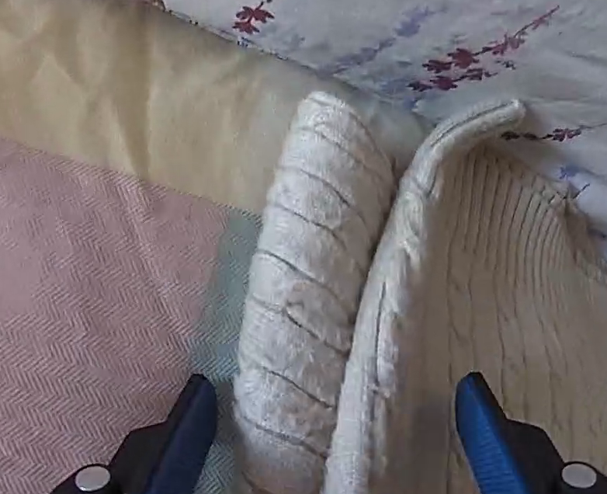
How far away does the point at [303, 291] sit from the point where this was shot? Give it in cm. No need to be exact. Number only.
12
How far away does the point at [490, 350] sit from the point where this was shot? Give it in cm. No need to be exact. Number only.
16
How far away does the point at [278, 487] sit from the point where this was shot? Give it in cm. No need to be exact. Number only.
10
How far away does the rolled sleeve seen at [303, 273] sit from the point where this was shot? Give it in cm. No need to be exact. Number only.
12
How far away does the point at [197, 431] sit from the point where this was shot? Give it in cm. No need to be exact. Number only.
10
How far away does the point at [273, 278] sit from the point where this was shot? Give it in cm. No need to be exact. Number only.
12
